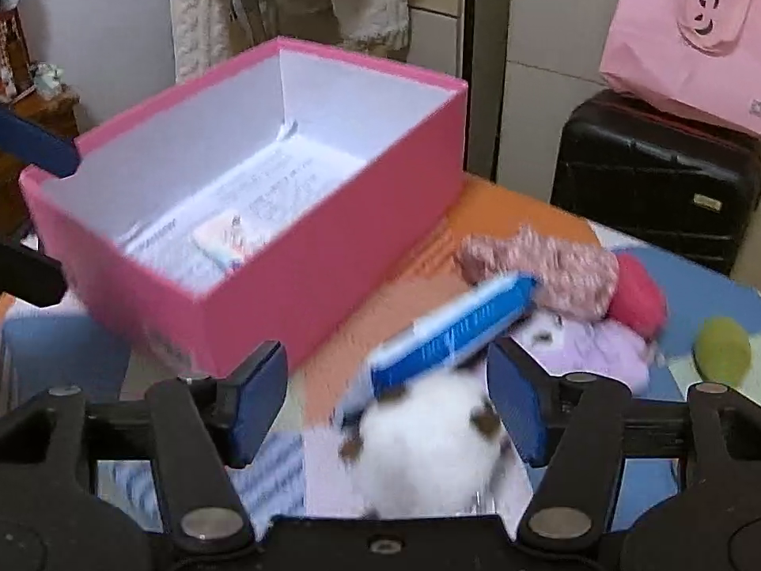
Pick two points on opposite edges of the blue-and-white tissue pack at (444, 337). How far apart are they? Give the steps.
Real span ≈ 12.8 cm
Edge pixels: (342, 397), (536, 285)
Span in pixels = √((536 - 342)² + (397 - 285)²) = 224 px
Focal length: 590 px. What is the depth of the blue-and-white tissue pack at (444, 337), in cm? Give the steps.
Distance from the camera = focal length · real span / span in pixels = 590 · 12.8 / 224 = 33.7 cm
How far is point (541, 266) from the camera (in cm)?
34.9
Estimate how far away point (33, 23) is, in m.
1.287
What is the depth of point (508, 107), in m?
1.251
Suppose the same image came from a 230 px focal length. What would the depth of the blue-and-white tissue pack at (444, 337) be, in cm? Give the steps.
Distance from the camera = focal length · real span / span in pixels = 230 · 12.8 / 224 = 13.1 cm
